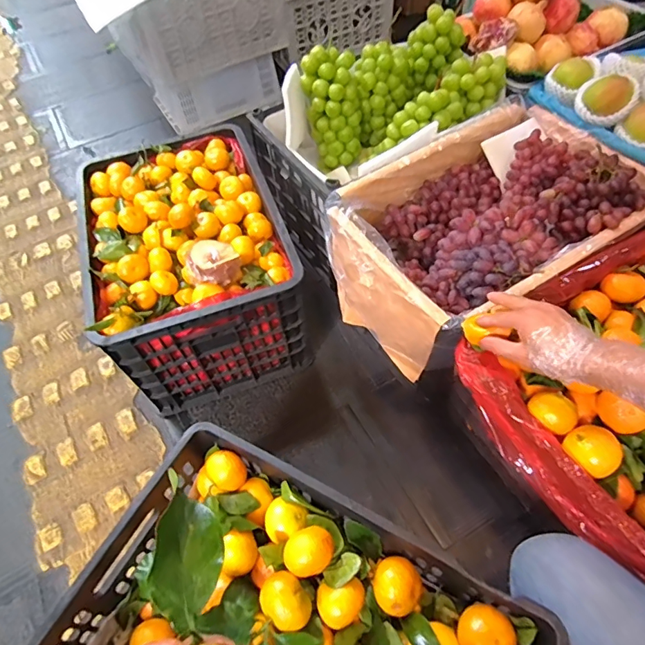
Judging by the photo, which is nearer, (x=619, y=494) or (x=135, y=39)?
(x=619, y=494)

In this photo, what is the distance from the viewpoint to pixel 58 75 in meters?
1.681

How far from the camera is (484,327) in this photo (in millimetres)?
608

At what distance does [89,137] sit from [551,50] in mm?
1297

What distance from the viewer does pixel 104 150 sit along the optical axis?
1.420 metres

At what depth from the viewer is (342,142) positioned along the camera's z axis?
981 mm

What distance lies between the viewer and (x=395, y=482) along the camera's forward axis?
80.2cm

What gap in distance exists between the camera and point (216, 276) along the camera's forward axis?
72.1 centimetres

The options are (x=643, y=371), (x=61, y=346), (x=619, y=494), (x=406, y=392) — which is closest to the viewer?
(x=643, y=371)

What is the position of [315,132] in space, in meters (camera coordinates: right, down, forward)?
(-0.014, -0.399, 0.983)

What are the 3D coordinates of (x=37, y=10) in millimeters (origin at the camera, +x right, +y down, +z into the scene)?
(-1217, -1336, 1998)

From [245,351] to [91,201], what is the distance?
41.8cm

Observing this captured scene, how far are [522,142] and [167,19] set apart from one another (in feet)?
3.102

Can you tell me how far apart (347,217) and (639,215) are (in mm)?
453

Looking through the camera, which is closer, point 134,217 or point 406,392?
point 134,217

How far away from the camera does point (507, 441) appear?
2.013 feet

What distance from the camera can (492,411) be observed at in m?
0.603

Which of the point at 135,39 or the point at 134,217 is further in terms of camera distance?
the point at 135,39

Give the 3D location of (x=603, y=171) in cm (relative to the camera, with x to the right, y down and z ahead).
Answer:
(43.8, -23.5, 72.7)

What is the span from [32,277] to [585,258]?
1.164 meters

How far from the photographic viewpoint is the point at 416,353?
0.726 meters

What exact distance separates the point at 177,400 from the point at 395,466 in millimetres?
422

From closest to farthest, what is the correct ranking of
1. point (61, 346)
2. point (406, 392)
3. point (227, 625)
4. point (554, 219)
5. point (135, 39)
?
1. point (227, 625)
2. point (554, 219)
3. point (406, 392)
4. point (61, 346)
5. point (135, 39)
